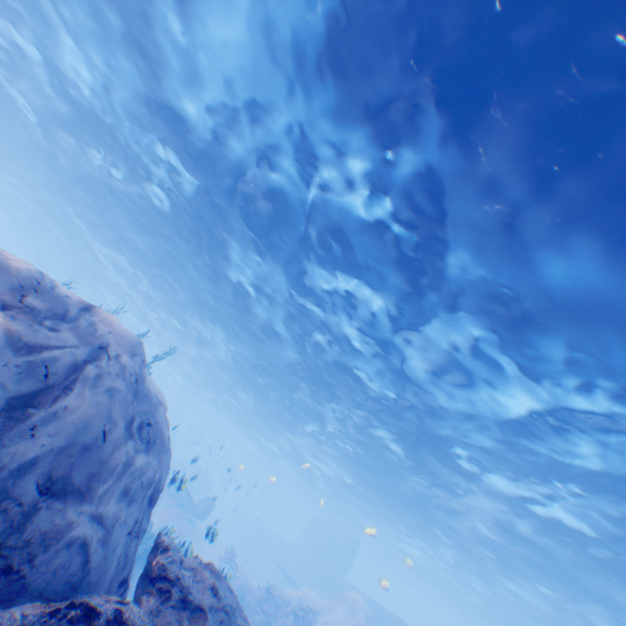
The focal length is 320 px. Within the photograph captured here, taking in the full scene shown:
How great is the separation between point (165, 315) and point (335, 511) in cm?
3662

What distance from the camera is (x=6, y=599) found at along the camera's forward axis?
3.23 meters

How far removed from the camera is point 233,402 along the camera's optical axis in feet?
123

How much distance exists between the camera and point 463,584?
3179 centimetres

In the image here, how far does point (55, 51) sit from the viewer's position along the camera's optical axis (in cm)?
1339

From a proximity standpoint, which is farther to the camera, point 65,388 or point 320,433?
point 320,433

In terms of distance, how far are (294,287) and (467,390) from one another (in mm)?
8427

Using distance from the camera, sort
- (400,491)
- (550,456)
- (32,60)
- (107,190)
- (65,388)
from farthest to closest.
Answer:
1. (400,491)
2. (107,190)
3. (32,60)
4. (550,456)
5. (65,388)

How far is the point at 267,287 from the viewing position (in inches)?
631

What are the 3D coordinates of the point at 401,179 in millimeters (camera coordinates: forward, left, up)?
(8516, -2361, 3587)

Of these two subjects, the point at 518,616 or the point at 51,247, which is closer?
the point at 518,616

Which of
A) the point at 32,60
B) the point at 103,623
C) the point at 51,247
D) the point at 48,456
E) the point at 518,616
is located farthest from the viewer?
the point at 51,247

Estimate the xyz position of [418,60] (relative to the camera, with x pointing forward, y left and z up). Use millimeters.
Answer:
(6650, -2217, 5293)

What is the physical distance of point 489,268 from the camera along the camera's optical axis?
8735 millimetres

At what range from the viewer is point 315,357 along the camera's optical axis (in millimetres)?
18004

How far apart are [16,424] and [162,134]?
509 inches

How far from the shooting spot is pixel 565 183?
660cm

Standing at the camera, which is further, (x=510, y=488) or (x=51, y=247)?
(x=51, y=247)

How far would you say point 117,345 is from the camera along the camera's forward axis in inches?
226

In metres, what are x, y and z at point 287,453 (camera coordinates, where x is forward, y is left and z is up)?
(38.76, 3.17, -17.21)

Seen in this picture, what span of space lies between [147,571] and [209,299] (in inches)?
706

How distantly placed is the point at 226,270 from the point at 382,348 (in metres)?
9.32

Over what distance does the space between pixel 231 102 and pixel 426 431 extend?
1658 centimetres
